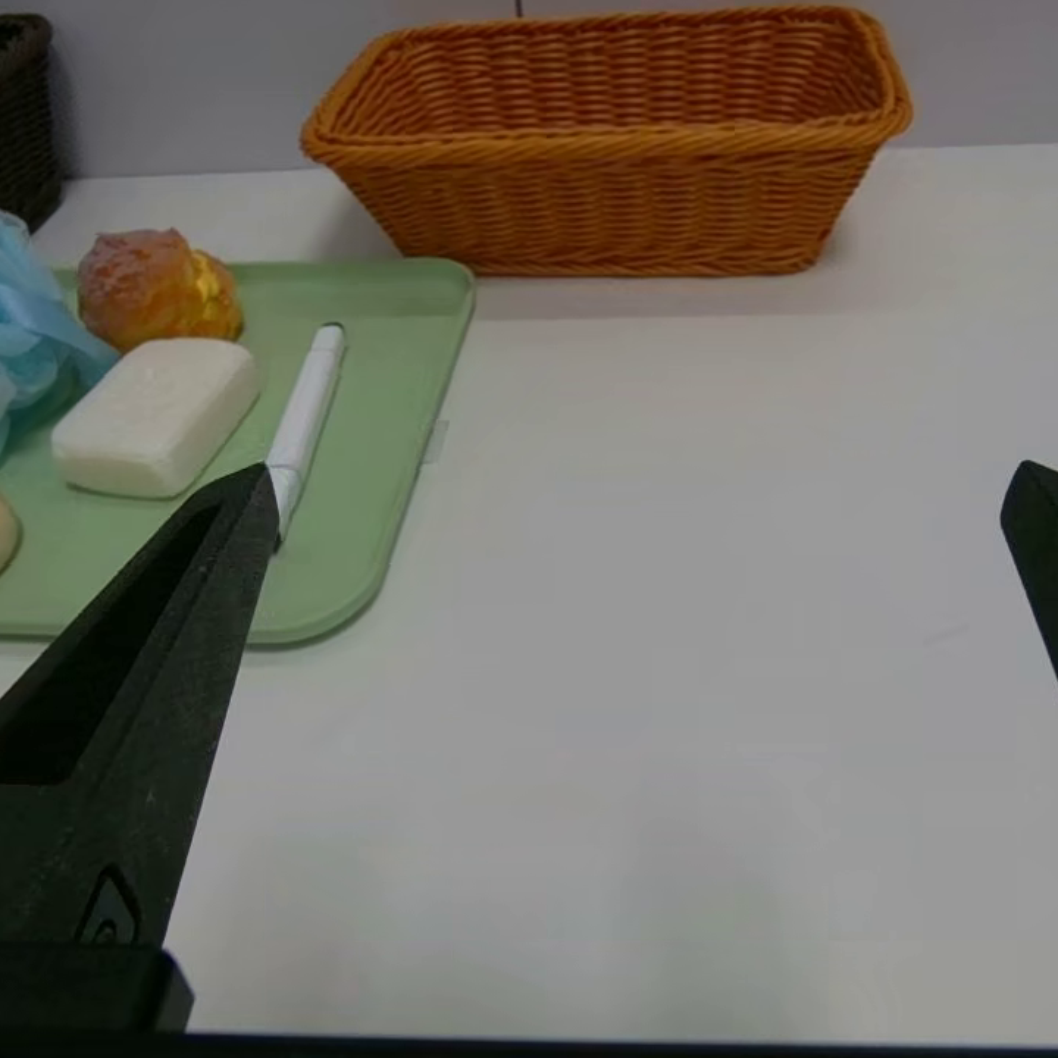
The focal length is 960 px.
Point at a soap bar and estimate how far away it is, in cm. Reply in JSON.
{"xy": [138, 438], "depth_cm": 38.6}
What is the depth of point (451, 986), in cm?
24.6
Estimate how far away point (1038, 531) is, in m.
0.110
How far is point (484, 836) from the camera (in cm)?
27.6
